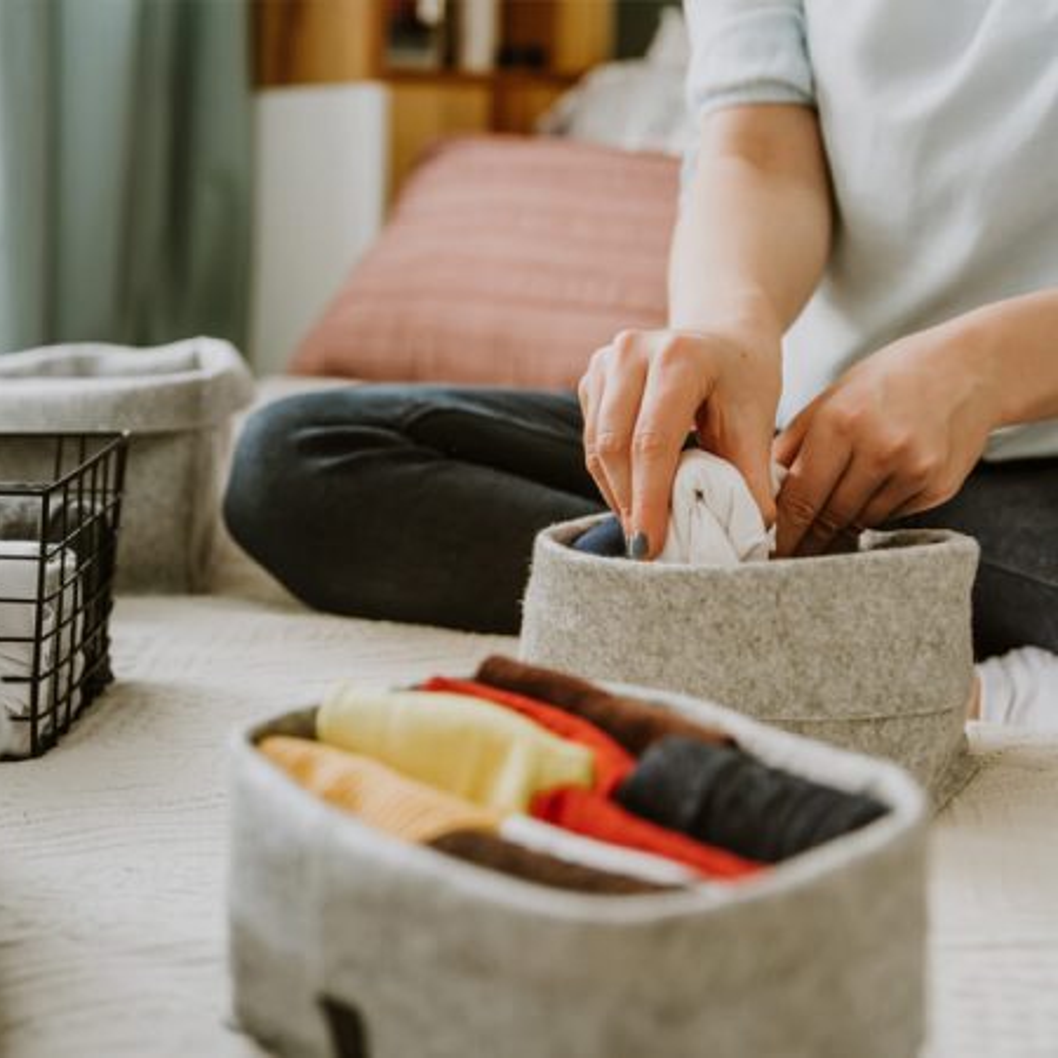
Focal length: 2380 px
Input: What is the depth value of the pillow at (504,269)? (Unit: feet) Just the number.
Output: 7.3
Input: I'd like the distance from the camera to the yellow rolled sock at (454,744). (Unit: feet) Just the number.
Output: 3.1
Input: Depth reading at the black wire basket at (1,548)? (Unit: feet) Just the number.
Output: 4.3
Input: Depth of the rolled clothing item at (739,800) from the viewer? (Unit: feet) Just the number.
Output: 2.9
